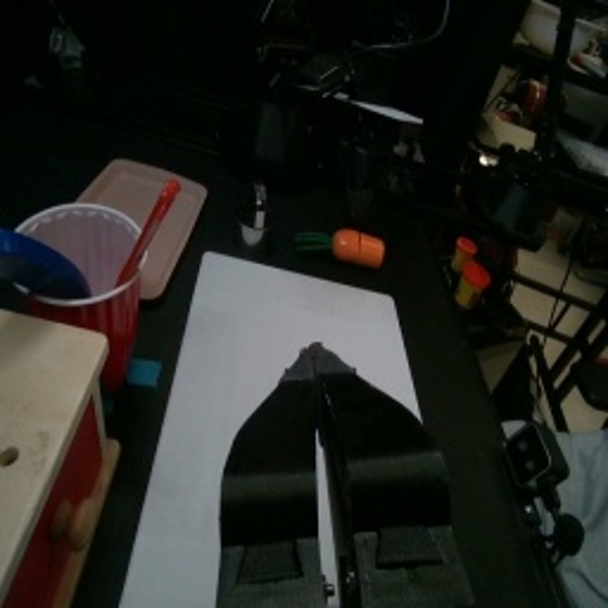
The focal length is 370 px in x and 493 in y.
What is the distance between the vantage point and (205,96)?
723 millimetres

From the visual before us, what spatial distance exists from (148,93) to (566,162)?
1.002 m

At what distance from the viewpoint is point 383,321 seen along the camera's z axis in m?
0.496

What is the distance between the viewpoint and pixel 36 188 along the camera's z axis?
471 mm

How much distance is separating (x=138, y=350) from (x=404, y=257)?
40.8 cm

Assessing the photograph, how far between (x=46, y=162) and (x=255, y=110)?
30.7 cm

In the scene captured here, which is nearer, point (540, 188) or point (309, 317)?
point (309, 317)

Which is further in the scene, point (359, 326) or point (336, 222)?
point (336, 222)

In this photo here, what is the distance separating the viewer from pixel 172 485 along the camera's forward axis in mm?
307

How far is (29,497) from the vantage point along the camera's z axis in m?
0.177

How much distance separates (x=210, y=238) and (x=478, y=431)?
0.381 m

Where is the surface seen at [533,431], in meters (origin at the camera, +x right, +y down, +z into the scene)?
(0.241, 0.098, 0.390)

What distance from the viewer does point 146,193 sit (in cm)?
51.9

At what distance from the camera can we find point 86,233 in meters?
0.317

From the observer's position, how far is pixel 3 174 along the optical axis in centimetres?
47.1

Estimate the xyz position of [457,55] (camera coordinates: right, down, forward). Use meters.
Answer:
(0.302, -0.376, 0.733)

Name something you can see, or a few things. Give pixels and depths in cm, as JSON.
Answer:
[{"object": "carrot", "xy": [359, 243], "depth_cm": 53.6}, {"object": "white board", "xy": [224, 385], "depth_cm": 37.6}]

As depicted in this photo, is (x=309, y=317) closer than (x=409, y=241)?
Yes
